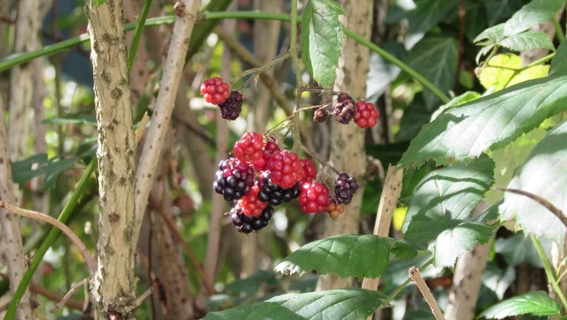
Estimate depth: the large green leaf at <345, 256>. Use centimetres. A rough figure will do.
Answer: The depth is 39 cm.
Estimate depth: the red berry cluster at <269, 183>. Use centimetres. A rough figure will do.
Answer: The depth is 40 cm.
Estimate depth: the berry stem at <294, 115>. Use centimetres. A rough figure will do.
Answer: The depth is 40 cm.
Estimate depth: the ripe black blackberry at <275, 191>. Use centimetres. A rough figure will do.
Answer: The depth is 41 cm.
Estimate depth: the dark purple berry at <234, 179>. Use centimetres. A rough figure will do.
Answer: The depth is 40 cm.
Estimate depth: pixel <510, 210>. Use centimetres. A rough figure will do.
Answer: The depth is 34 cm.
